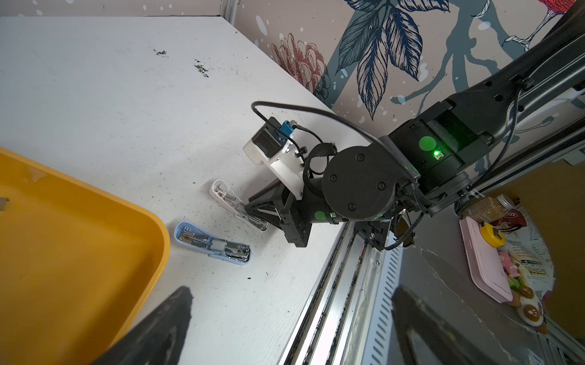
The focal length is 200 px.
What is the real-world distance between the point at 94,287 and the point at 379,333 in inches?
15.46

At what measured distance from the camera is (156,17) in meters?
0.566

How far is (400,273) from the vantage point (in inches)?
16.45

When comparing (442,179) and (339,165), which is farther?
(442,179)

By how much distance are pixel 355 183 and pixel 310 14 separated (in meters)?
0.660

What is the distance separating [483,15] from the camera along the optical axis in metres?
0.455

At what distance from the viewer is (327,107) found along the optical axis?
2.278 ft

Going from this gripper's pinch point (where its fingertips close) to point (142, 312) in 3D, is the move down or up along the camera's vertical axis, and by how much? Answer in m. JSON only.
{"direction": "down", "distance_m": 0.092}

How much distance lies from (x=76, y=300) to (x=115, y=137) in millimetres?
222

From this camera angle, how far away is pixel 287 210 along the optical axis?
239mm

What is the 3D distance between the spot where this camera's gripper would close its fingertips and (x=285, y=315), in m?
0.238

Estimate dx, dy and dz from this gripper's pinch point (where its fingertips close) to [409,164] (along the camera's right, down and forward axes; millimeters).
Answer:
(99, -61, 76)

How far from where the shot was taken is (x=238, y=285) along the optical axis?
0.943 feet

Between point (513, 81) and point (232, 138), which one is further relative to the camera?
point (232, 138)

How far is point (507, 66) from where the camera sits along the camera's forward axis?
0.590 feet

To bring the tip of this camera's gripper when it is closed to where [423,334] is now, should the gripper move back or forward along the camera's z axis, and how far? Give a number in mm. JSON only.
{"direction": "back", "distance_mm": 23}

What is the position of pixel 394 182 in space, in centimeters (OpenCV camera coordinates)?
(8.0, 0.3, 16.0)

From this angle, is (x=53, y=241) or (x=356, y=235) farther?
(x=356, y=235)

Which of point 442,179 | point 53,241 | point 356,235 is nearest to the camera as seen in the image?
point 442,179

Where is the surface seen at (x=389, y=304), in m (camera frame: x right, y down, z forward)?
(0.177, 0.212, 0.369)

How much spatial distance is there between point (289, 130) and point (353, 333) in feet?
0.992

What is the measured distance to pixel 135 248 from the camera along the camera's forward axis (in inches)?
10.33

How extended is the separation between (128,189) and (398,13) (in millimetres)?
692

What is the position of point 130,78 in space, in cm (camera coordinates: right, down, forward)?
(-32.0, -18.5, 40.9)

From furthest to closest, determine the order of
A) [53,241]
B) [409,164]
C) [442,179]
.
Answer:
[53,241] > [442,179] > [409,164]

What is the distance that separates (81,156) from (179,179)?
0.131 meters

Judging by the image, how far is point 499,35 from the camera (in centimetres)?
45.8
